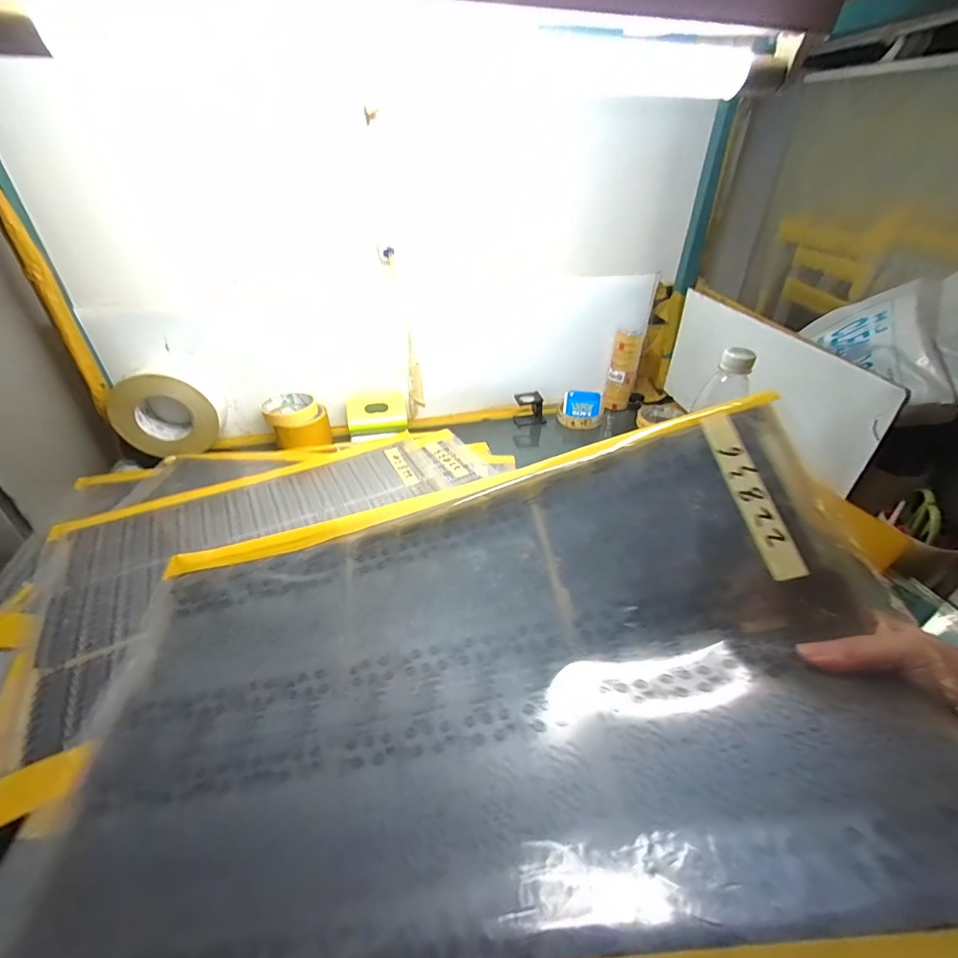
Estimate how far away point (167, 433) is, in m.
0.667
